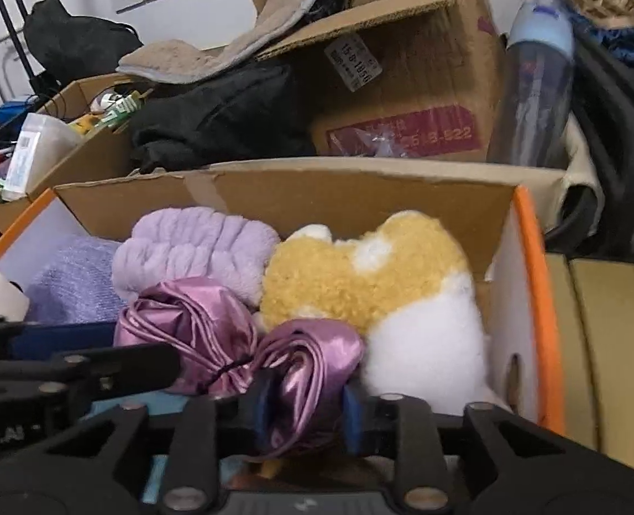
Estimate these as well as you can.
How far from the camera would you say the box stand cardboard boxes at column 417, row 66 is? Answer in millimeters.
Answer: I'd say 345 mm.
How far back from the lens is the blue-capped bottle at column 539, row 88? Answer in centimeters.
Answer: It's roughly 29.8 cm from the lens.
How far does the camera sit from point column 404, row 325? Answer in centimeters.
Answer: Somewhere near 15.1 cm.
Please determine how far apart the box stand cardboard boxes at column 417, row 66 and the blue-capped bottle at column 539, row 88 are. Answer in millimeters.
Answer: Roughly 113 mm in a straight line.
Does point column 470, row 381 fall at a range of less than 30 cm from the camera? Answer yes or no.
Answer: Yes.
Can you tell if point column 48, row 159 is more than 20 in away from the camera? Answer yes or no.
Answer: No.
